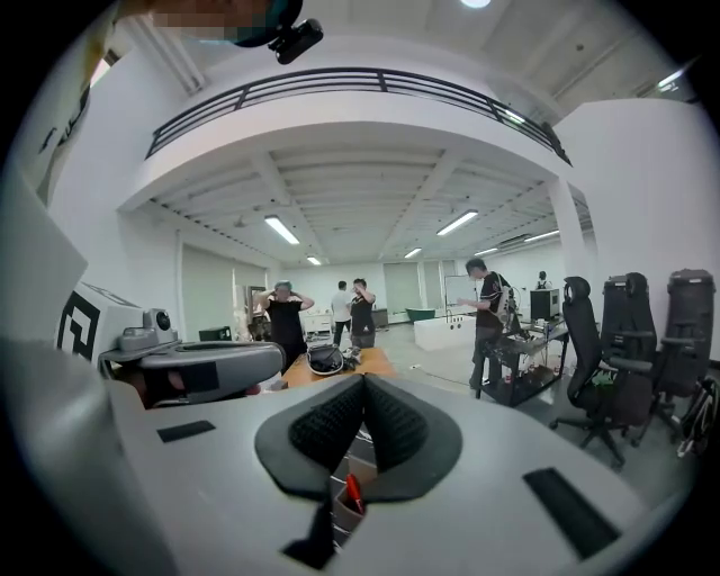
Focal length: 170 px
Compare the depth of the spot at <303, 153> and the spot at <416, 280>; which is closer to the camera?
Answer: the spot at <303, 153>
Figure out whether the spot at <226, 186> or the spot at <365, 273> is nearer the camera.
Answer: the spot at <226, 186>
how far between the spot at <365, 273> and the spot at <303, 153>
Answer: 4.44 m
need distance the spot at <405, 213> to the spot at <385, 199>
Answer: 0.63 m
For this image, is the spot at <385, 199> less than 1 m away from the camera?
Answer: no
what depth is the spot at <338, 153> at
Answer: 1.53 m
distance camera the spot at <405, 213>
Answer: 3.05 m
